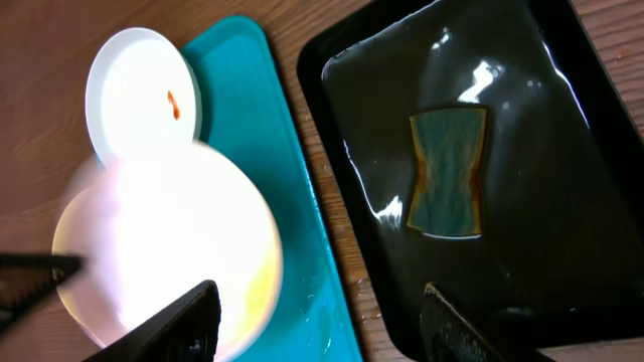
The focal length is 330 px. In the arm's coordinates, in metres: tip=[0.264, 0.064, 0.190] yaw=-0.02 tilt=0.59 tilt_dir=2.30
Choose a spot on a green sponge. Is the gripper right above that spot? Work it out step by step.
Green sponge: at (449, 172)
Going straight down, the gripper lands at: (412, 223)
Gap right in the picture ≈ 0.026 m
Gap up in the picture ≈ 0.039 m
Picture right, in the arm's axes = (cos(yaw), sin(yaw)) = (cos(-0.02), sin(-0.02)) = (1.000, -0.020)
Picture up, in the arm's axes = (-sin(yaw), cos(yaw)) = (0.020, 1.000)
Move = gap right · picture right + gap up · picture up = 0.026 · (1.000, -0.020) + 0.039 · (0.020, 1.000) = (0.027, 0.038) m
New position = tip + move = (0.264, 0.064) + (0.027, 0.038) = (0.291, 0.102) m
Distance to move = √(0.027² + 0.038²) = 0.047 m
Lined up (within 0.02 m)? 0.047 ≥ 0.02, so no
